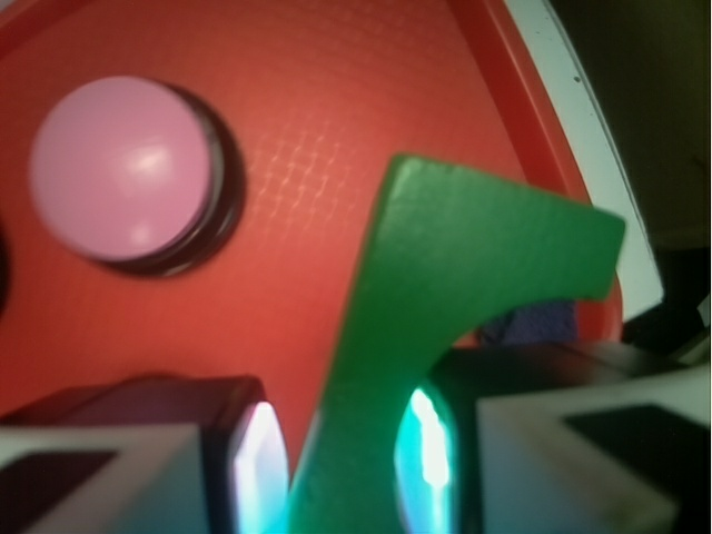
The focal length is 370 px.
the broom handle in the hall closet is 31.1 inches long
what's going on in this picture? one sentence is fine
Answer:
a flat green piece with a curved cutout sits between the gripper's fingers over a red tray, with a round pink-topped object on a dark base nearby.
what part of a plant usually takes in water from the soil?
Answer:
the roots
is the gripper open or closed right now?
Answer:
partly open, around the green piece
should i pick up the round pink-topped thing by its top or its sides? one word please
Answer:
sides
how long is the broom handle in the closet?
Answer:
31.1 inches
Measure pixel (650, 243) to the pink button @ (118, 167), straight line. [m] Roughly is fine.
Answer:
0.26
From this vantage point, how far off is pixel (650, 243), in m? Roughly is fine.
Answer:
0.19
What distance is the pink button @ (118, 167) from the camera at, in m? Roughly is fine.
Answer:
0.13
